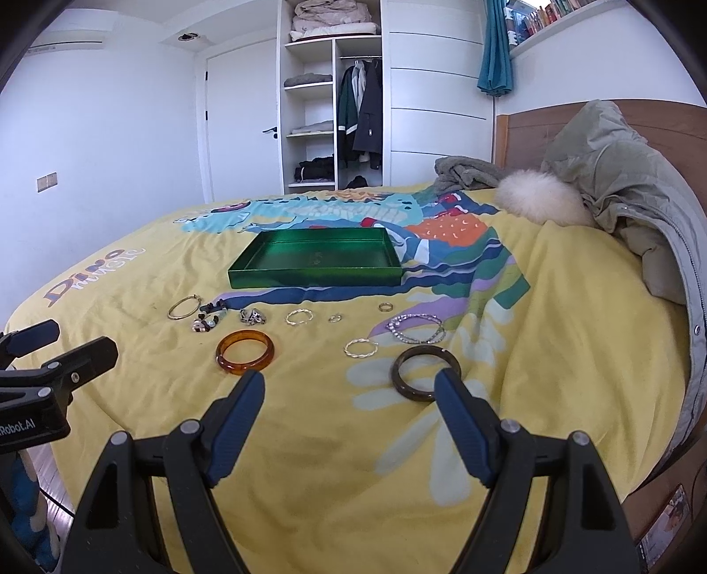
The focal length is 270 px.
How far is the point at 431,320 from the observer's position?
1.172 feet

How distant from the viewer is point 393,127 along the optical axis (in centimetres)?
147.8

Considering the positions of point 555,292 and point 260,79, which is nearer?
point 555,292

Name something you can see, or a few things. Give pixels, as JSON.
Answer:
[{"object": "dark brown bangle", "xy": [425, 366]}]

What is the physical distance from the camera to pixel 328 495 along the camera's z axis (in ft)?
0.578

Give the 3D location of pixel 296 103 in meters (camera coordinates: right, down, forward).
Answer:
(-0.418, -1.531, 1.712)

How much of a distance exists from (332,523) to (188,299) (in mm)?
438

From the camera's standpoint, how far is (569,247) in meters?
0.303

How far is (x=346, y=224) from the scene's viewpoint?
728 millimetres

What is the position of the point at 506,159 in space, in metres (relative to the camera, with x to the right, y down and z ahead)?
(0.863, -0.759, 1.170)

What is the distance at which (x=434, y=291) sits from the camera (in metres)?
0.418

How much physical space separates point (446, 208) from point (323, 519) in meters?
0.859

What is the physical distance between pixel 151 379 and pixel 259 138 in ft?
8.176

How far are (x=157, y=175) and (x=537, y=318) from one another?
8.621ft

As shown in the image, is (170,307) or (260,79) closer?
(170,307)

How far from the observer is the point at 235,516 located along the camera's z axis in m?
0.150

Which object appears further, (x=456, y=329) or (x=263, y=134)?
(x=263, y=134)

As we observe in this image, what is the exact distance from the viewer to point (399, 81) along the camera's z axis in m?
1.297
